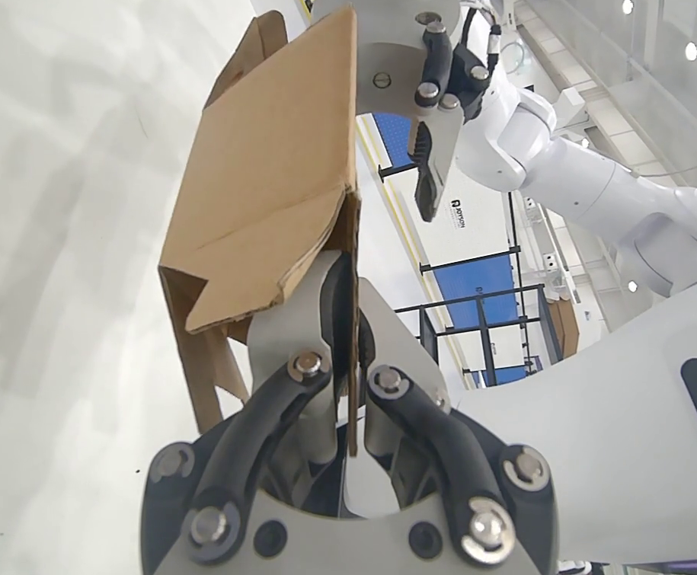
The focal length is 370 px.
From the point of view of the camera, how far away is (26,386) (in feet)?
0.605

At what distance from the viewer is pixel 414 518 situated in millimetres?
61

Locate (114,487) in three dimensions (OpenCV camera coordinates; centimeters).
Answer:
(-14.4, 12.2, 21.8)

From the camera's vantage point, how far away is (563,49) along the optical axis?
5174 millimetres

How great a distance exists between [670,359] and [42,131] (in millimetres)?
530

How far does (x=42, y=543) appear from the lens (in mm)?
175

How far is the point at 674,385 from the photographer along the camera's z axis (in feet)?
1.028

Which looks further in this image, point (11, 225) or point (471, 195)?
point (471, 195)

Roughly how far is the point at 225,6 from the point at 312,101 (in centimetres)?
45.6

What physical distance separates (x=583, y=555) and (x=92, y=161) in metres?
0.580

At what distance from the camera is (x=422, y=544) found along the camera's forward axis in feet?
0.193

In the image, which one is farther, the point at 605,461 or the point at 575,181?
the point at 575,181

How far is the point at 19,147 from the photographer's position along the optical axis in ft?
0.654

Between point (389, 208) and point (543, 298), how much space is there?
199.0 cm

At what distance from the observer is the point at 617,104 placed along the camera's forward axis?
4.738m

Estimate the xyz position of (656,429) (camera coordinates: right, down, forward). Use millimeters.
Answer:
(276, 127, 311)

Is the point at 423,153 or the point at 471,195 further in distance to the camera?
the point at 471,195
